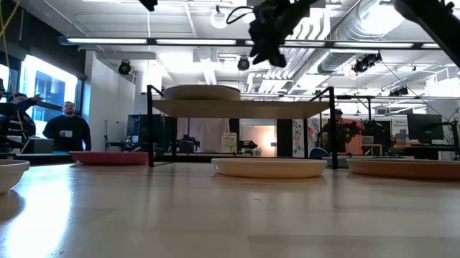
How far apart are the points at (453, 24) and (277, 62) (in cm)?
36.8
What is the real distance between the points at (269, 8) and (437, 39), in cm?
33.4
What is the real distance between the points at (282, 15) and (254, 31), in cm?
8.7
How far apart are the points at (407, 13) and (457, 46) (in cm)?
11.9
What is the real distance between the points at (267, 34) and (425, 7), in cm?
31.4
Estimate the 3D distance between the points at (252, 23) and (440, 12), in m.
0.396
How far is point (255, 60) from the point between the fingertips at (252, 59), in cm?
1.1
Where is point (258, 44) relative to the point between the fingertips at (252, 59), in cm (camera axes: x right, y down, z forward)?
1.4, -3.5, -1.1
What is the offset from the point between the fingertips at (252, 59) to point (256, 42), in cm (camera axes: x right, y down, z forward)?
0.9, -4.1, -0.4
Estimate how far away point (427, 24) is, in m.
0.445
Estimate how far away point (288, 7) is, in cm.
62.9
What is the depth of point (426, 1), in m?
0.443
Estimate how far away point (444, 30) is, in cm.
42.7
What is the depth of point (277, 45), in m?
0.631
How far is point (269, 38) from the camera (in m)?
0.582
